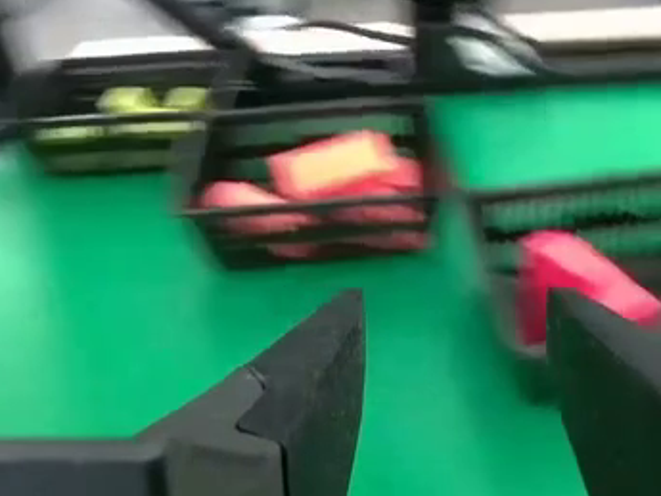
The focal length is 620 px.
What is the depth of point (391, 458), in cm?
25.2
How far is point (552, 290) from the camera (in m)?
0.111
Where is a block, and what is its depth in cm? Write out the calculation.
Pixel: (343, 163)
Edge pixels: (275, 184), (393, 149)
Size in pixels = √((393 − 275)² + (184 − 149)²) = 123 px
Real size ≈ 7.0 cm
Depth = focal length × real size / size in pixels = 620 × 7.0 / 123 = 35.3 cm
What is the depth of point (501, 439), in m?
0.257
